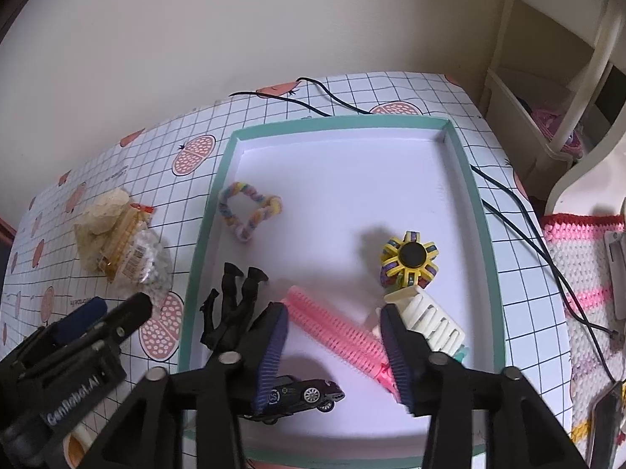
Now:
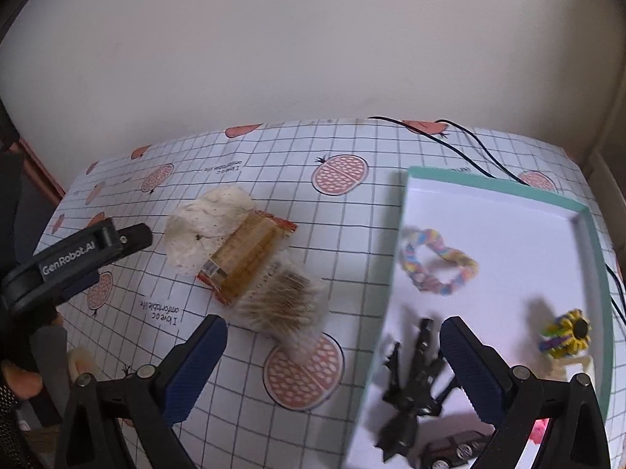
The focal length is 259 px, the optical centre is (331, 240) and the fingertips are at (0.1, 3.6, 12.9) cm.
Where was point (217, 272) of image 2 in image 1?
[102, 260]
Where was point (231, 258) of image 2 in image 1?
[111, 246]
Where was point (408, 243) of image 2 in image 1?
[218, 199]
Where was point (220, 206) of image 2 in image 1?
[104, 207]
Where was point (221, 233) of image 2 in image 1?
[106, 228]
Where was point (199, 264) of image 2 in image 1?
[96, 258]
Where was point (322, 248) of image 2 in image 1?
[172, 221]
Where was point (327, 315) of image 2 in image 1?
[173, 276]
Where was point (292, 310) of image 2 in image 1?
[137, 276]
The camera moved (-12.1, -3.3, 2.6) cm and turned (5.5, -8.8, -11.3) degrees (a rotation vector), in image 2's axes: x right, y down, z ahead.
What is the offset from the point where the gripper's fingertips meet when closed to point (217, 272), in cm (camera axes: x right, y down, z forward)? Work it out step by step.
Same point in image 1: (102, 260)
Lens distortion: too large to triangulate
Depth ~ 21.6 cm
Right of the camera ~ -10.3 cm
Down from the camera ~ 2.8 cm
From the fingertips = (right, down, depth) - fingertips = (-10.3, 2.8, 21.6) - (0.1, 3.6, 12.9) = (-10.4, -0.8, 8.7) cm
Between the fingers? no
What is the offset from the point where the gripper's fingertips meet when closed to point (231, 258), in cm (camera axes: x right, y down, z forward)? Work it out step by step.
Same point in image 1: (111, 246)
Lens distortion: too large to triangulate
Depth ~ 22.3 cm
Right of the camera ~ -9.1 cm
Down from the camera ~ 1.6 cm
From the fingertips = (right, down, depth) - fingertips = (-9.1, 1.6, 22.3) - (0.1, 3.6, 12.9) = (-9.2, -2.0, 9.4) cm
Between the fingers? no
